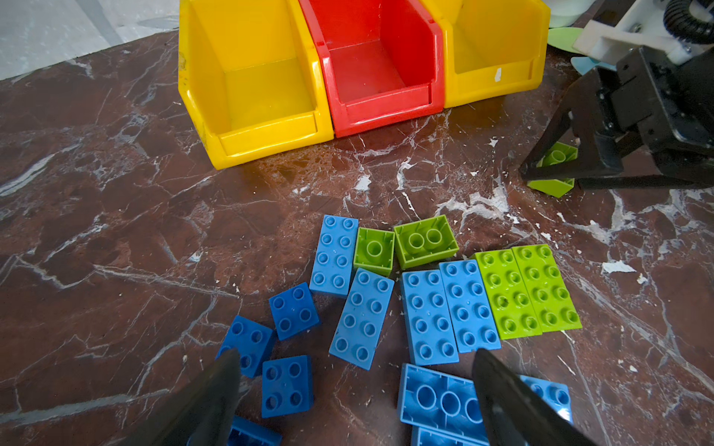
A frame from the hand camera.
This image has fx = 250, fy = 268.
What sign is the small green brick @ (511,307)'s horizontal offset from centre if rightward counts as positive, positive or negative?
positive
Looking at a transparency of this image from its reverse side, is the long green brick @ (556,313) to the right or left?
left
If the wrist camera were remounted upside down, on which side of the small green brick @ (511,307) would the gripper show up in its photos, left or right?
right
